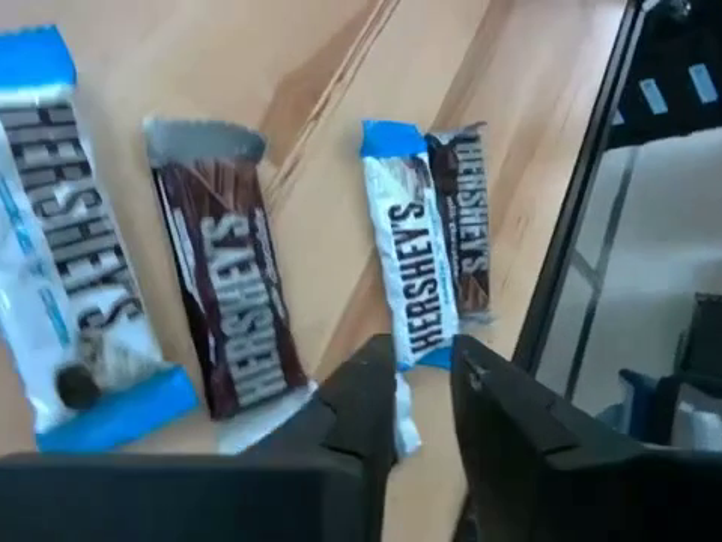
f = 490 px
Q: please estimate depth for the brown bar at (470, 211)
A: 19.9 cm
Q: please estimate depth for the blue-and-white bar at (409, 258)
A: 17.7 cm
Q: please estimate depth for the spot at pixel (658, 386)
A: 99.8 cm
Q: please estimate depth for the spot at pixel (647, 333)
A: 223.3 cm
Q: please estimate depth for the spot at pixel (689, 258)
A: 257.9 cm
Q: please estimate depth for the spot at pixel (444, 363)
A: 18.8 cm
